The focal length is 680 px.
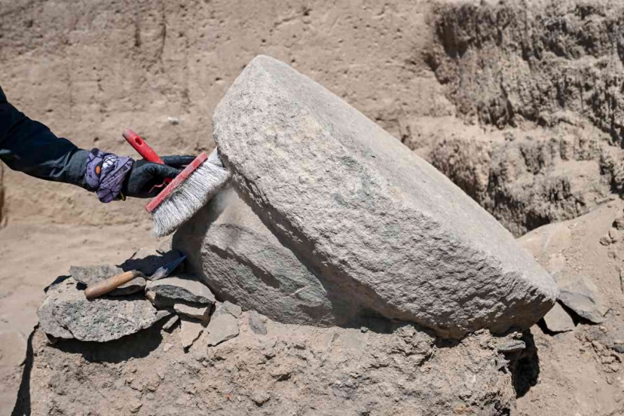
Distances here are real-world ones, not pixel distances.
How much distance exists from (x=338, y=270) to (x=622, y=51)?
5.19 ft

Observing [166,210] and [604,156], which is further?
[604,156]

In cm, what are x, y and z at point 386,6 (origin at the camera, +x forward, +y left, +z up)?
(385, -42, 114)

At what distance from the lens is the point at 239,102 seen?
2326mm

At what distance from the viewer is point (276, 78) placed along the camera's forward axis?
2340 mm

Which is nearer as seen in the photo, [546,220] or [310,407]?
[310,407]

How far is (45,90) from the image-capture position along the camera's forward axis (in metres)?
3.77

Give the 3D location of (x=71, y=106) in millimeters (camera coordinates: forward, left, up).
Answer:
(3814, 1348, 572)

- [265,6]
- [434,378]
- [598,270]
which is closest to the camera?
[434,378]

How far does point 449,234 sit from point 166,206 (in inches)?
39.2

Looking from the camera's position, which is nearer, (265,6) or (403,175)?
(403,175)

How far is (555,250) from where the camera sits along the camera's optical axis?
2898mm

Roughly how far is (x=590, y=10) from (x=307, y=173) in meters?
1.60

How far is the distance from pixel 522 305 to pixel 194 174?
1218 mm

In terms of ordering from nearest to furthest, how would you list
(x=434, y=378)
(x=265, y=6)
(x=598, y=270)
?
(x=434, y=378), (x=598, y=270), (x=265, y=6)

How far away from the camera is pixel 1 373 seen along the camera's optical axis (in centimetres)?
277

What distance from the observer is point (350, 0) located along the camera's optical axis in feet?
12.6

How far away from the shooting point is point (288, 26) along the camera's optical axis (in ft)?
12.6

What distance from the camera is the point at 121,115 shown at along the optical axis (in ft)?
12.6

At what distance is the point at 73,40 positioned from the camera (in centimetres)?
375

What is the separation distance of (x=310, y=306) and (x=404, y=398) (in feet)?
1.49

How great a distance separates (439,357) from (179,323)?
3.23 ft

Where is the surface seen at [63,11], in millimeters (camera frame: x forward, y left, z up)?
(3701, 1352, 1069)
